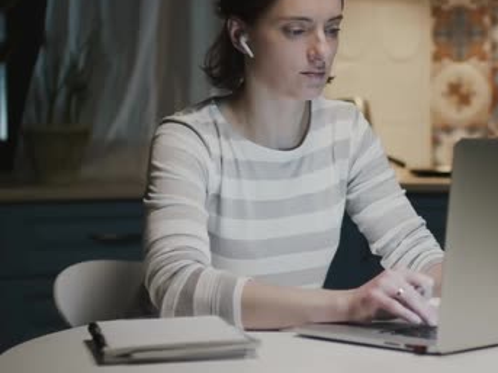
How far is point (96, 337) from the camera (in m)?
2.133
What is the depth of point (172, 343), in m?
2.100
